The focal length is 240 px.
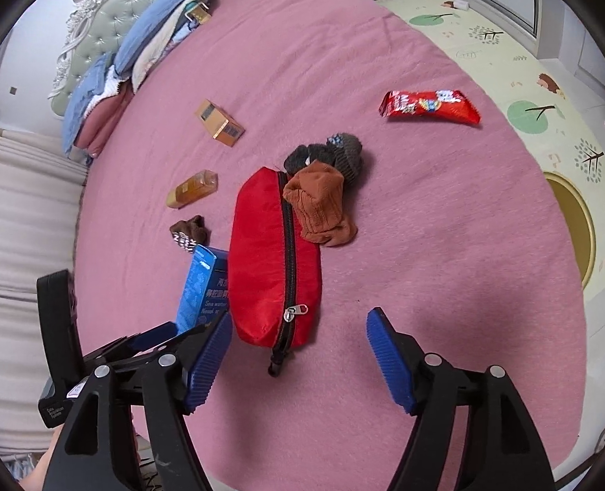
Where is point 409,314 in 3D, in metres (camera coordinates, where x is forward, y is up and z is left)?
(0.187, -0.058, -0.092)

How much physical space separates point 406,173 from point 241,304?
0.203 meters

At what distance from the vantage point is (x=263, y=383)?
241mm

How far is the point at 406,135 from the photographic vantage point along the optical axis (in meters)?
0.213

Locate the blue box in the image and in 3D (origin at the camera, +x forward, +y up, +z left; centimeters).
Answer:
(202, 289), at (24.6, -4.8, 10.9)

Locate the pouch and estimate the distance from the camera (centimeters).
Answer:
(273, 262), 23.1 centimeters

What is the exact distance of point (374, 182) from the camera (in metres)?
0.223

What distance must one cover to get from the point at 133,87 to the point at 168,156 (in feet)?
3.552

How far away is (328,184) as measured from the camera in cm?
19.3

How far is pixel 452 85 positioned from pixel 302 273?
279 mm

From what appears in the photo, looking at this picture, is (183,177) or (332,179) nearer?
(332,179)

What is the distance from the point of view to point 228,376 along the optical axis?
268mm

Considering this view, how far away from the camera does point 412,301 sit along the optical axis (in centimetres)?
18.8

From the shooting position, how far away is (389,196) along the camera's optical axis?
214mm

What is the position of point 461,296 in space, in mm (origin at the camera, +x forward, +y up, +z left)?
(169, -42, -135)

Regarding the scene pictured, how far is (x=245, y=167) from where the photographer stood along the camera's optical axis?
30.9 centimetres

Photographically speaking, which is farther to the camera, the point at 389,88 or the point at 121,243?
the point at 121,243

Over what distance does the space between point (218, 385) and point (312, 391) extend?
0.471ft

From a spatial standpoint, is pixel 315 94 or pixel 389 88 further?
pixel 315 94
